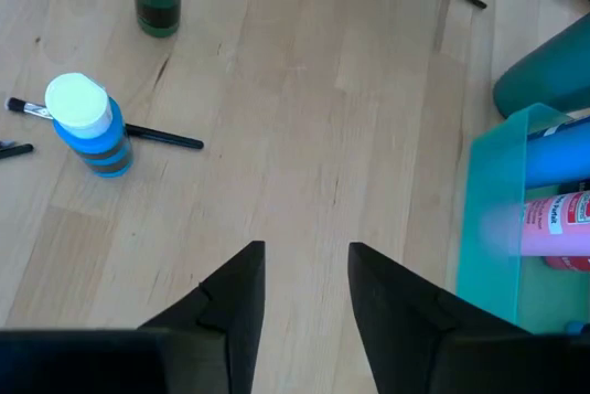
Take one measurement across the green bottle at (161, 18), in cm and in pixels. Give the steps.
Real span ≈ 3.0 cm
Edge pixels: (138, 18), (179, 18)
Span in pixels = 179 - 138 = 41 px
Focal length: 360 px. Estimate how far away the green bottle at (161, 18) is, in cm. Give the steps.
Depth = focal length × real span / span in pixels = 360 × 3.0 / 41 = 26.3 cm
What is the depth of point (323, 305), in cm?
29.0
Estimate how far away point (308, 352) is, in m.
0.28
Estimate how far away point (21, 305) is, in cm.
23.1
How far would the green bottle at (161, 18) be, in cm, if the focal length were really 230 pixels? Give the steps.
Depth = focal length × real span / span in pixels = 230 × 3.0 / 41 = 16.8 cm
